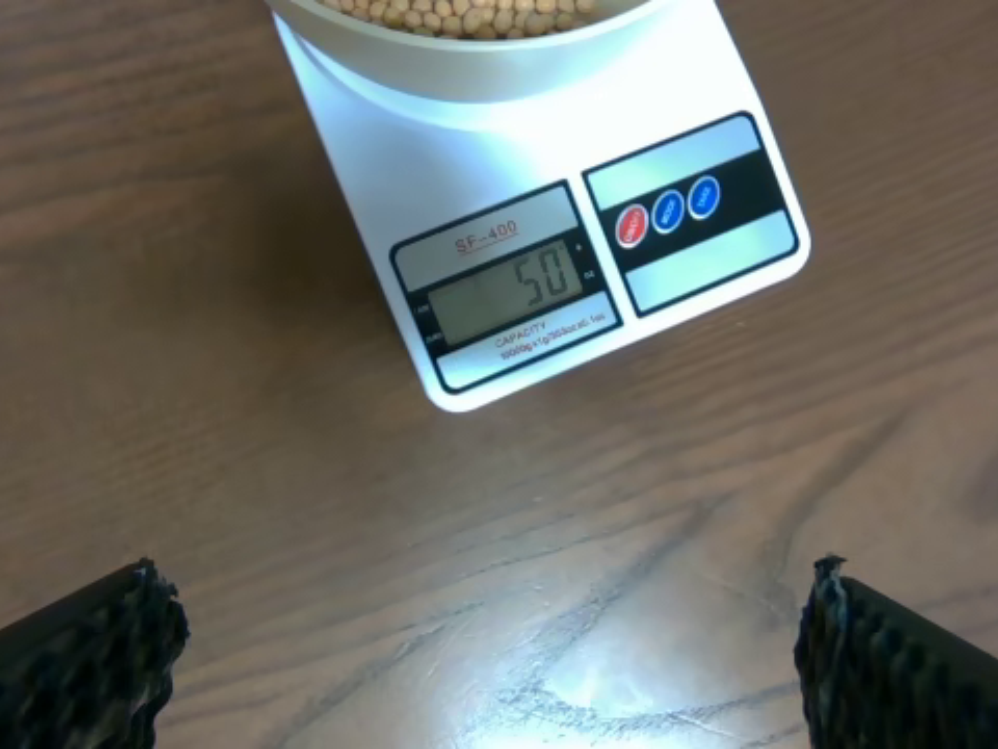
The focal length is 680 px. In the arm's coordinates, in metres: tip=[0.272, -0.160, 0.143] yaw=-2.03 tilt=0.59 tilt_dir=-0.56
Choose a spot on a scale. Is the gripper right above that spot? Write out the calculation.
Scale: at (576, 211)
Where the gripper would land: (462, 522)
Error right in the image ≈ 0.037 m
Error up in the image ≈ 0.109 m
Image right, in the arm's axes = (cos(yaw), sin(yaw)) = (cos(-2.03), sin(-2.03)) = (-0.443, -0.896)
Image up, in the arm's axes = (-sin(yaw), cos(yaw)) = (0.896, -0.443)
Move = error right · image right + error up · image up = 0.037 · (-0.443, -0.896) + 0.109 · (0.896, -0.443) = (0.081, -0.081) m
Target = tip + move = (0.272, -0.160) + (0.081, -0.081) = (0.353, -0.241) m
Distance to move = √(0.081² + (-0.081)²) = 0.115 m
Lined up (within 0.02 m)? 0.115 ≥ 0.02, so no
